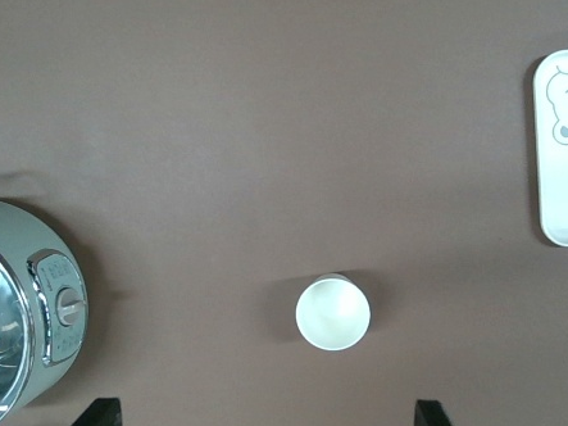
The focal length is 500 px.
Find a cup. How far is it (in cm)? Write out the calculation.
Location: (334, 313)
Opposite edges: (306, 288), (358, 340)
Span in the image = sqrt((358 - 306)^2 + (340 - 288)^2) = 74 px
Physical span ≈ 7.8 cm
Distance from the camera = focal length * physical span / span in the image = 500 * 7.8 / 74 = 52.7 cm
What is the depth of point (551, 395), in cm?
60.9
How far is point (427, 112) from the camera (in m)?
0.571
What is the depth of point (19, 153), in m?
0.591
